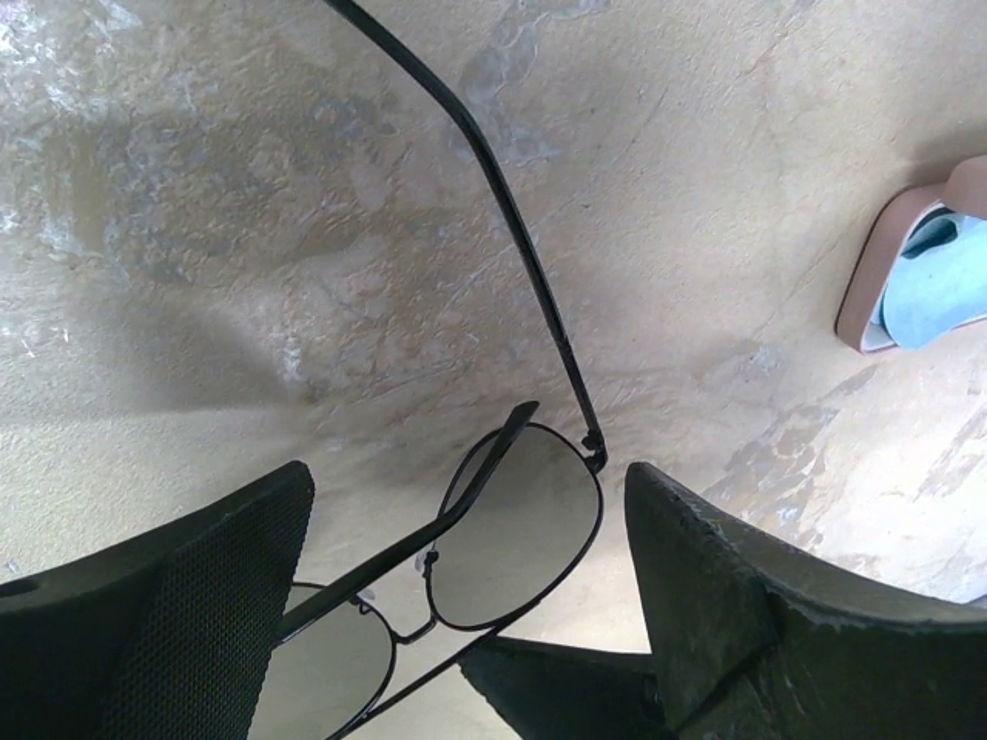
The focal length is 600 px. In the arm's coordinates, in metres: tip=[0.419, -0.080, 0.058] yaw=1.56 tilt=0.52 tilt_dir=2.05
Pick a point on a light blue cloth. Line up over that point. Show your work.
Light blue cloth: at (936, 284)
Where the gripper would land: (412, 393)
Gap right in the image ≈ 0.237 m
Gap up in the image ≈ -0.006 m, ignoring height (the point only appears above the landing spot because of the viewpoint)
Image right, in the arm's axes = (cos(yaw), sin(yaw)) = (cos(1.56), sin(1.56)) = (0.011, 1.000)
Image up, in the arm's axes = (-sin(yaw), cos(yaw)) = (-1.000, 0.011)
Move = gap right × image right + gap up × image up = 0.237 × (0.011, 1.000) + (-0.006) × (-1.000, 0.011) = (0.009, 0.237) m
Goal = tip + move = (0.419, -0.080) + (0.009, 0.237) = (0.428, 0.157) m
Length of the move = √(0.009² + 0.237²) = 0.237 m
Lined up already (within 0.02 m)? 0.237 ≥ 0.02, so no
